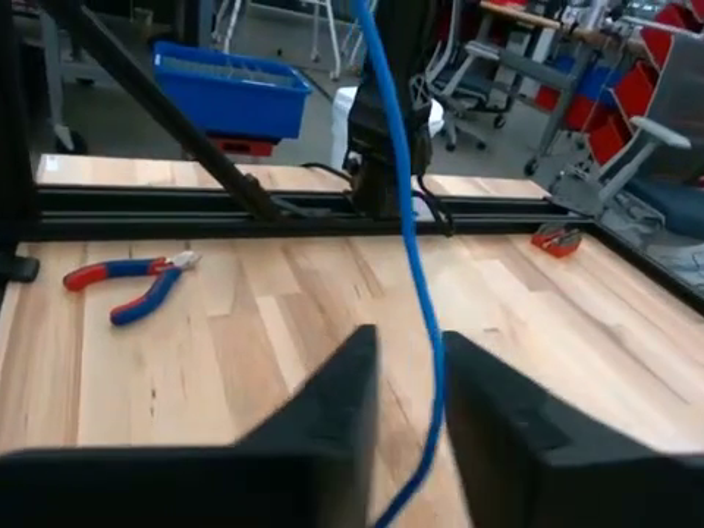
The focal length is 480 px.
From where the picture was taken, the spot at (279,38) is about 15 ft away.
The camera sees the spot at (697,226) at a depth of 6 ft.
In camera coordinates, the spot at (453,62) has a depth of 11 ft.
